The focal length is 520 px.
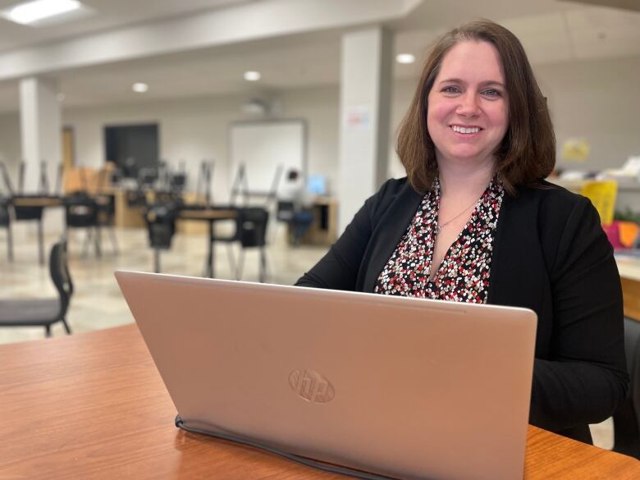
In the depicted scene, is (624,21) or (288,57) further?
(288,57)

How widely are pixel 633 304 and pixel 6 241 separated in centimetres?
863

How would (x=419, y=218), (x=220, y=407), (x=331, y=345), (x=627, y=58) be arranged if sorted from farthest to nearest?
(x=627, y=58)
(x=419, y=218)
(x=220, y=407)
(x=331, y=345)

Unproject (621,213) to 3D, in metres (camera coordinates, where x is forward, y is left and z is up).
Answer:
(2.82, -1.65, 0.14)

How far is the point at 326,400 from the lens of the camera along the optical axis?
596 mm

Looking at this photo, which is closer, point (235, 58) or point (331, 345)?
point (331, 345)

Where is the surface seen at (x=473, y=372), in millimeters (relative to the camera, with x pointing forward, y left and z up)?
(511, -153, -132)

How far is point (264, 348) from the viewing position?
0.59 m

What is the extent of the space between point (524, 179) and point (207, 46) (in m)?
5.50

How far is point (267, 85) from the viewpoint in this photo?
9812 mm

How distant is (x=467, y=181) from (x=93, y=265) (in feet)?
19.6

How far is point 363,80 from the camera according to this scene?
4.98 m

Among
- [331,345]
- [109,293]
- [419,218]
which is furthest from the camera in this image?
[109,293]

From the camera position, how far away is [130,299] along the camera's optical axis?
0.66 meters

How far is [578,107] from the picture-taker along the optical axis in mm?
7246

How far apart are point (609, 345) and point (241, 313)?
61cm

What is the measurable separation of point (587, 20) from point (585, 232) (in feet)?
17.8

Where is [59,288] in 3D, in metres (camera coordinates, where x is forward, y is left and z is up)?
(2.28, 1.15, -0.21)

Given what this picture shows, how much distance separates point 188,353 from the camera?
653 millimetres

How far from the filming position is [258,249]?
7789 millimetres

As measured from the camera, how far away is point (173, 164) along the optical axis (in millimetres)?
11805

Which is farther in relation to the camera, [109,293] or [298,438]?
[109,293]

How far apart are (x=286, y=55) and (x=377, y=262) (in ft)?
22.0
